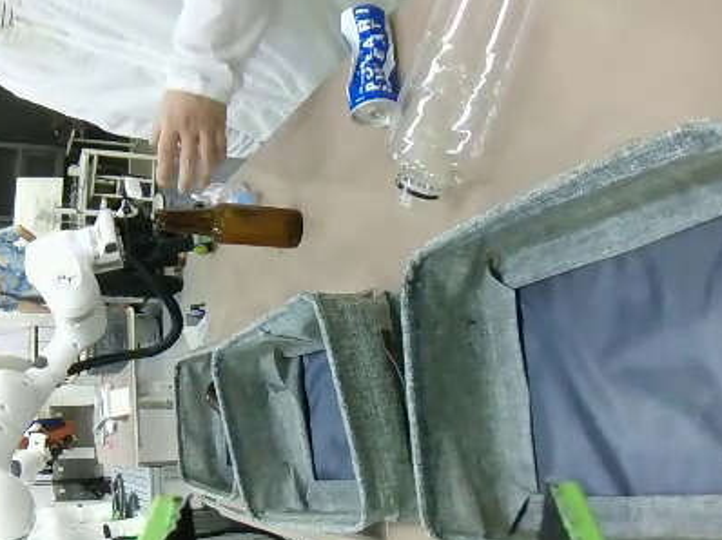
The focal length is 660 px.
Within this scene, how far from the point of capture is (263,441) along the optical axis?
80.2 centimetres

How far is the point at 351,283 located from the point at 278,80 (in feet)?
1.098

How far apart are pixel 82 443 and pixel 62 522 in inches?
131.71

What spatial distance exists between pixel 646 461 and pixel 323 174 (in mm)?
547

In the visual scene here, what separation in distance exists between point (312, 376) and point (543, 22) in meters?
0.499

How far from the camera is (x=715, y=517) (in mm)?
322

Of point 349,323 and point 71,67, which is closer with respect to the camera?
point 349,323

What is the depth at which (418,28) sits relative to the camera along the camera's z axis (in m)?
0.641

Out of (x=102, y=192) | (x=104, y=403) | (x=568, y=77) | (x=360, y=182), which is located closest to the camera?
(x=568, y=77)

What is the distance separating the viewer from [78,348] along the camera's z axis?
108.1 cm

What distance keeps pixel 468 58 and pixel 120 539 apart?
2327 millimetres

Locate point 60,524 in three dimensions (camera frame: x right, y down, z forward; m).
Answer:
(-1.205, 1.003, 2.274)

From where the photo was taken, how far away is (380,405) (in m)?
0.557

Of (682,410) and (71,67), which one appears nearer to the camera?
(682,410)

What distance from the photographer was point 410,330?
0.484 m

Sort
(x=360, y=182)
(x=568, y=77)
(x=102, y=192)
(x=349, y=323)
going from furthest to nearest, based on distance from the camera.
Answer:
(x=102, y=192), (x=360, y=182), (x=349, y=323), (x=568, y=77)

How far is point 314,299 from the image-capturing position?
1.862ft

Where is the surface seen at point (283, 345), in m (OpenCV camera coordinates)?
(-0.092, 0.089, 0.770)

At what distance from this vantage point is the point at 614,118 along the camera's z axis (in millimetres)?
426

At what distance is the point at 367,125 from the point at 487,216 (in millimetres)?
341

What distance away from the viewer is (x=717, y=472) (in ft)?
1.080

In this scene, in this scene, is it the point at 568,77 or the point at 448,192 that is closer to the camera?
the point at 568,77

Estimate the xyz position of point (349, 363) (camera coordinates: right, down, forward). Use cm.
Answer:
(-1.0, 8.0, 55.6)
